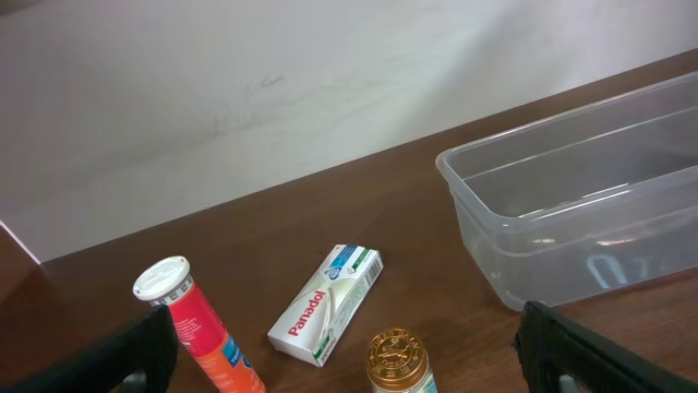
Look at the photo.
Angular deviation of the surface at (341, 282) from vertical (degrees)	81
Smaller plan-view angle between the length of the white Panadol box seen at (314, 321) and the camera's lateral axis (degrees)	57
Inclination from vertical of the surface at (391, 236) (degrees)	90
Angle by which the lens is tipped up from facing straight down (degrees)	62
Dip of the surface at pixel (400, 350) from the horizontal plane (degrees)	2
